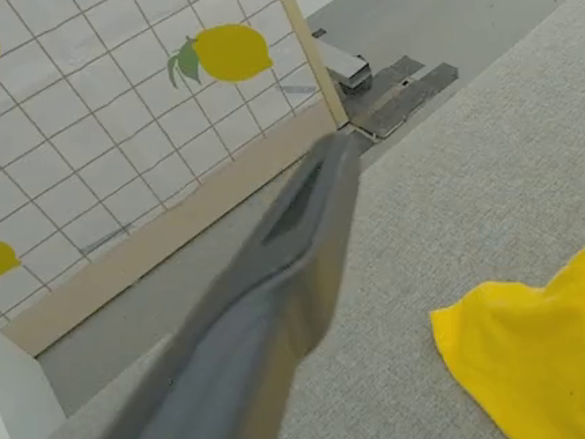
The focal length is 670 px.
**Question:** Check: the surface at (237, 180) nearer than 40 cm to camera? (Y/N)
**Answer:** N

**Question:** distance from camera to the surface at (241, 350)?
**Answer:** ~7.8 cm

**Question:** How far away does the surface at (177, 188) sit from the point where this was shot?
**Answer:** ~87.6 cm

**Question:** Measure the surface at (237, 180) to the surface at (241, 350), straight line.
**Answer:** ~84.4 cm

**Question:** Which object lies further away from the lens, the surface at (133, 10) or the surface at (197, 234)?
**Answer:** The surface at (197, 234)

